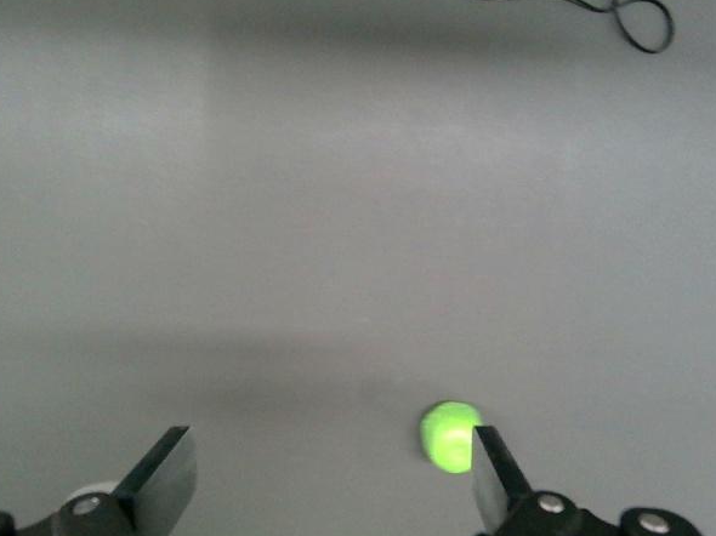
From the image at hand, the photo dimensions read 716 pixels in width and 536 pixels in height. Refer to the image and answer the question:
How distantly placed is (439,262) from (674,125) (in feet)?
1.023

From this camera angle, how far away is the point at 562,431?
58.9 centimetres

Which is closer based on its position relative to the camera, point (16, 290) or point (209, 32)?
point (209, 32)

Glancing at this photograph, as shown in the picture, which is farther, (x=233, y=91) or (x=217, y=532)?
(x=217, y=532)

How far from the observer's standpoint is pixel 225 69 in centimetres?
54.6

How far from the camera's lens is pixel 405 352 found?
58.1 centimetres

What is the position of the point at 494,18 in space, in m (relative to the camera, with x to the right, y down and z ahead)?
(0.155, -0.283, 0.535)

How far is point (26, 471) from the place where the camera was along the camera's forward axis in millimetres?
611

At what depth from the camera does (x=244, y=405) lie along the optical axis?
1.949 ft

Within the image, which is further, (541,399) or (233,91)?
(541,399)

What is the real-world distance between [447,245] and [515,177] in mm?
112

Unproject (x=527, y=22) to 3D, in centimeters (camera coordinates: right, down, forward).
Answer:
(19.2, -27.9, 53.4)

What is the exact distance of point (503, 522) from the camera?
107 mm

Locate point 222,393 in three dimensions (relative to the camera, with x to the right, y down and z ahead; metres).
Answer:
(-0.172, 0.160, 0.592)

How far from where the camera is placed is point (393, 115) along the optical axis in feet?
1.801

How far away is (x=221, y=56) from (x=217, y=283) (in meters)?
0.266

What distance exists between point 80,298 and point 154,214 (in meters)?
0.146

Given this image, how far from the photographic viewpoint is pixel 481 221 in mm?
561

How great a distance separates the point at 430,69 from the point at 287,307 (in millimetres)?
327

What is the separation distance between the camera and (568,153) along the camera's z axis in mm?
550

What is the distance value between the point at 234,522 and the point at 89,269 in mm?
379
